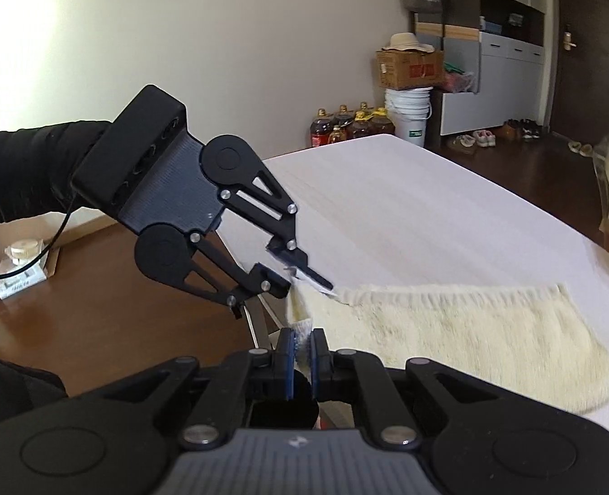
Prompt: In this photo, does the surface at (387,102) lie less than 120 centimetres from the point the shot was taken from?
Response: No

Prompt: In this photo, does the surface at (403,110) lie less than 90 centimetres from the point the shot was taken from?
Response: No

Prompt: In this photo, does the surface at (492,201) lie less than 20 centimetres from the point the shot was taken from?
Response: No

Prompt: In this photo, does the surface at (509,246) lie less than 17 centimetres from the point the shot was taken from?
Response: No

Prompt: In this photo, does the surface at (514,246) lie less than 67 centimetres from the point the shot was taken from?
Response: Yes

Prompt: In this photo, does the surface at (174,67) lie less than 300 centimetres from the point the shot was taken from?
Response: Yes

